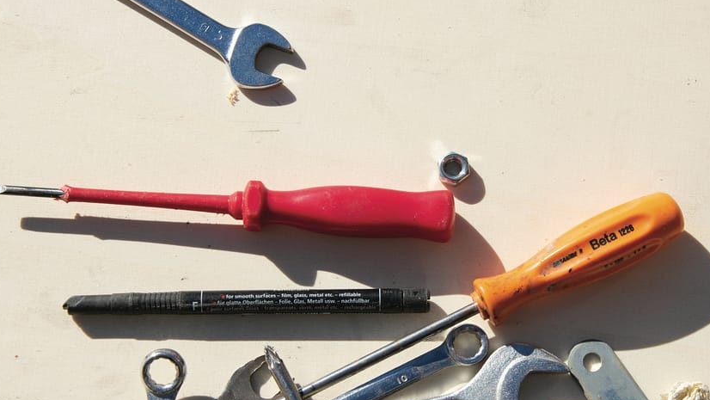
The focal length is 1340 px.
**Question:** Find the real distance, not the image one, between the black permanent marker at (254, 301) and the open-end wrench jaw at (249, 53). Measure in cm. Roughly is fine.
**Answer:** roughly 10 cm

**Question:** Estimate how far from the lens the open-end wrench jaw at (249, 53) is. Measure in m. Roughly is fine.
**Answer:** That's 0.54 m.

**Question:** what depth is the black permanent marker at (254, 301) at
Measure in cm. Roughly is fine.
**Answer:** It's 51 cm away.

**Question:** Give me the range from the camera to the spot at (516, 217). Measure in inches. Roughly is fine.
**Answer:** 21 in.

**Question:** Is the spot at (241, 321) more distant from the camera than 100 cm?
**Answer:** no

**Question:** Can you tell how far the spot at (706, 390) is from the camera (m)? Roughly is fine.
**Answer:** It's about 0.52 m away.

